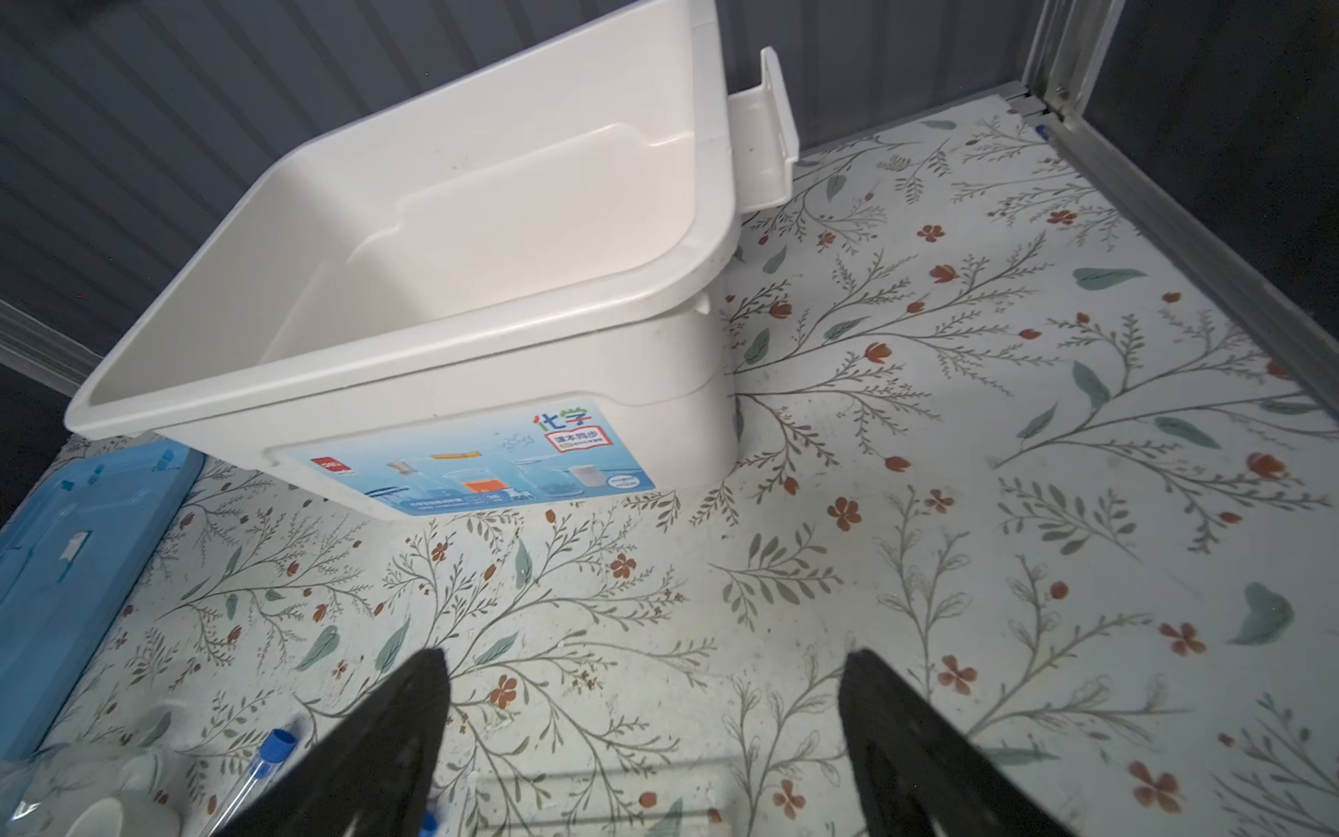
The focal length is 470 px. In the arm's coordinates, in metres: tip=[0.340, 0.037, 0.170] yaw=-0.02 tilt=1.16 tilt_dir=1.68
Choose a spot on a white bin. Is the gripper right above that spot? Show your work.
White bin: pixel (434, 333)
Where the gripper would land: (745, 745)
Offset right in the picture ≈ -0.065 m
Offset up in the picture ≈ 0.097 m
Picture right, in the arm's axes = (cos(yaw), sin(yaw)) = (cos(-0.02), sin(-0.02)) = (1.000, -0.020)
Picture up, in the arm's axes = (-sin(yaw), cos(yaw)) = (0.020, 1.000)
Move = offset right × picture right + offset up × picture up = -0.065 × (1.000, -0.020) + 0.097 × (0.020, 1.000) = (-0.063, 0.098) m
New position = tip + move = (0.340, 0.037) + (-0.063, 0.098) = (0.277, 0.135) m
Length of the move = √((-0.063)² + 0.098²) = 0.117 m
Lined up (within 0.02 m)? 0.117 ≥ 0.02, so no
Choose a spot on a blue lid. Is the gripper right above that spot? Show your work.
Blue lid: pixel (281, 742)
Where the gripper would land: (745, 745)
Offset right in the picture ≈ -0.271 m
Offset up in the picture ≈ 0.011 m
Picture right, in the arm's axes = (cos(yaw), sin(yaw)) = (cos(-0.02), sin(-0.02)) = (1.000, -0.020)
Picture up, in the arm's axes = (-sin(yaw), cos(yaw)) = (0.020, 1.000)
Move = offset right × picture right + offset up × picture up = -0.271 × (1.000, -0.020) + 0.011 × (0.020, 1.000) = (-0.271, 0.016) m
New position = tip + move = (0.340, 0.037) + (-0.271, 0.016) = (0.069, 0.053) m
Length of the move = √((-0.271)² + 0.016²) = 0.271 m
Lined up (within 0.02 m)? 0.271 ≥ 0.02, so no
